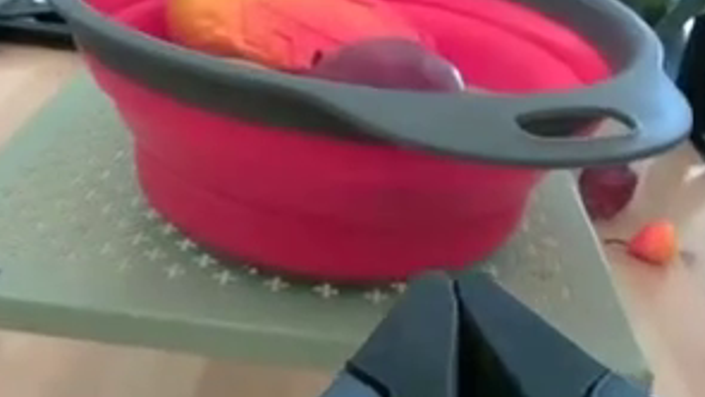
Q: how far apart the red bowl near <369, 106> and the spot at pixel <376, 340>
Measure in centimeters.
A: 9.3 centimeters
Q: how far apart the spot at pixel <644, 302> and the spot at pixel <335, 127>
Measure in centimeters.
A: 41.7 centimeters
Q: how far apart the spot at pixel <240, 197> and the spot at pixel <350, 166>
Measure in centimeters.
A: 3.8 centimeters
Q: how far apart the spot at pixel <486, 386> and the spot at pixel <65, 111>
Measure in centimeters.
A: 28.0 centimeters
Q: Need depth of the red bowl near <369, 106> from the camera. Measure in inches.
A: 6.6 inches
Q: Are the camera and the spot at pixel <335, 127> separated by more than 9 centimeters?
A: Yes
